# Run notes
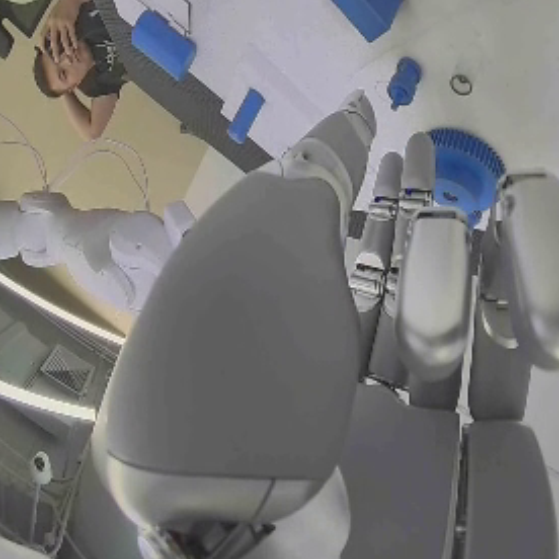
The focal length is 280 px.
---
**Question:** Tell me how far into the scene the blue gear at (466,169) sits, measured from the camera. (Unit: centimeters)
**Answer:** Its depth is about 12.3 cm.

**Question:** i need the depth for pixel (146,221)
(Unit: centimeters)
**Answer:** It's about 36.7 cm away.

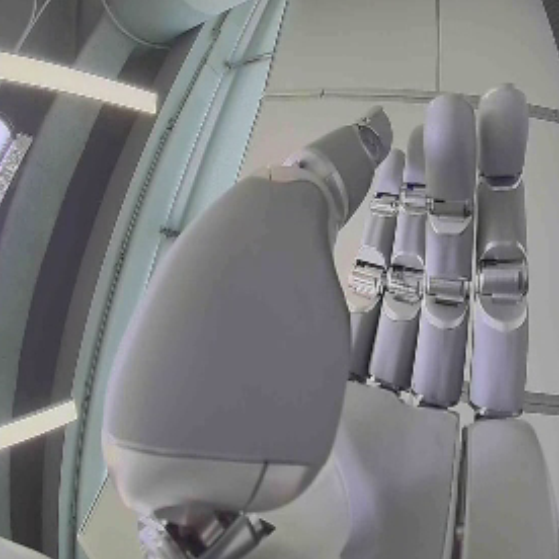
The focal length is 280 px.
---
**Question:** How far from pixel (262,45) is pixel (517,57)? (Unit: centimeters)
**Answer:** I'd say 180.8 cm.

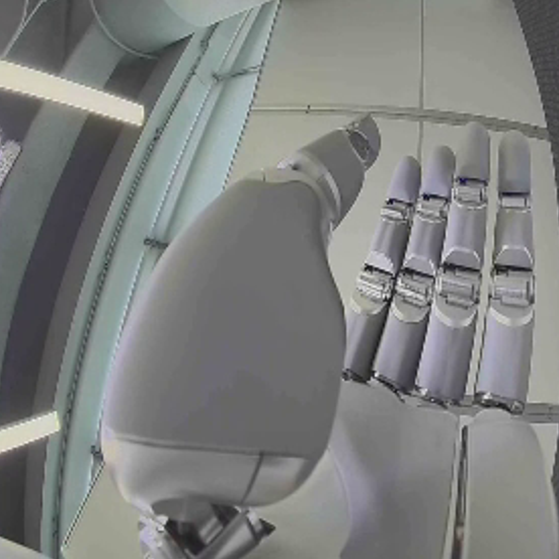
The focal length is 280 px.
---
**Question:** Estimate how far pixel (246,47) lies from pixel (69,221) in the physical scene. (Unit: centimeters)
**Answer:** Around 171.1 cm.

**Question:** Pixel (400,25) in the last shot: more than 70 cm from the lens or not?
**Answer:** yes

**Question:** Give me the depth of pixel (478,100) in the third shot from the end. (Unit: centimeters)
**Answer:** Maybe 9.2 cm.

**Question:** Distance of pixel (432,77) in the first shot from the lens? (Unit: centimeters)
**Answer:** About 10.0 cm from the camera.

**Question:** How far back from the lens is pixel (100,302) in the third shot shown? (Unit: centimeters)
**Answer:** Looks like 151.7 cm.

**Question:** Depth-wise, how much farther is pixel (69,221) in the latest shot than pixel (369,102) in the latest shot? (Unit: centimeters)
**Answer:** 39.6 cm farther.

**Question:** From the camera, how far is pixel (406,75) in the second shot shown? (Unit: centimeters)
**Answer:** 94.7 cm, roughly.

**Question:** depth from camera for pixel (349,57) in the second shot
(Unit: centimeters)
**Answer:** It's 107.8 cm away.

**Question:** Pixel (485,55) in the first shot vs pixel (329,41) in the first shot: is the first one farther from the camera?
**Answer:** no

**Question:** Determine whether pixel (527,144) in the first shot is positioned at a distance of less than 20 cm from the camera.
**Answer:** yes

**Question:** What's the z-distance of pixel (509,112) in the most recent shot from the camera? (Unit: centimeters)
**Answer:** 79.2 cm, roughly.

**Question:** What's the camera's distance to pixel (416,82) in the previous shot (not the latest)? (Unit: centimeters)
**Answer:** Around 92.6 cm.

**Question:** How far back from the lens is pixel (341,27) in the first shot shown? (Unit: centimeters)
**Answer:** It's roughly 10.3 cm from the lens.

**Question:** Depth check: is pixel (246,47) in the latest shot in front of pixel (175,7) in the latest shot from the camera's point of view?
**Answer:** no

